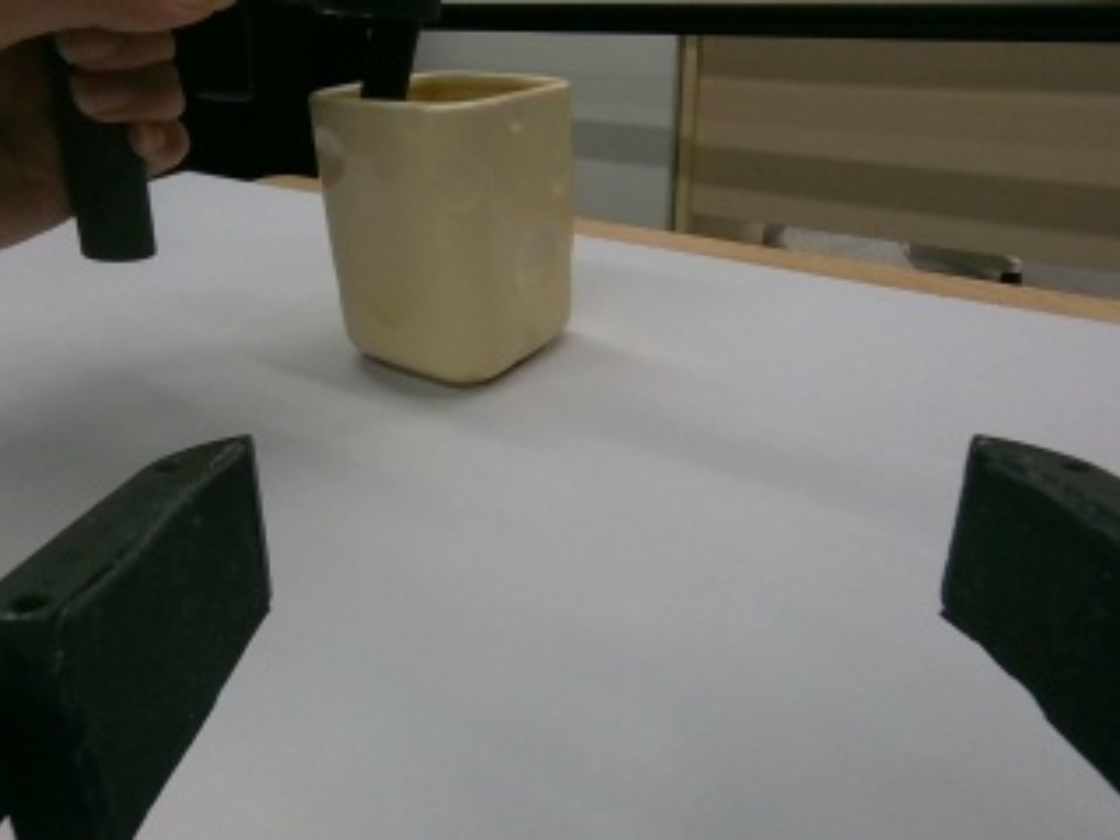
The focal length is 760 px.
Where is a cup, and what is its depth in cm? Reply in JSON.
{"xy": [442, 166], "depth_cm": 25.9}
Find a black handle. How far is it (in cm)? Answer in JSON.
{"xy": [103, 166], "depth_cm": 24.7}
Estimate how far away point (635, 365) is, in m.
0.325
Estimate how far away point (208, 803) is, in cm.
15.9
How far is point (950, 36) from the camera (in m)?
0.937
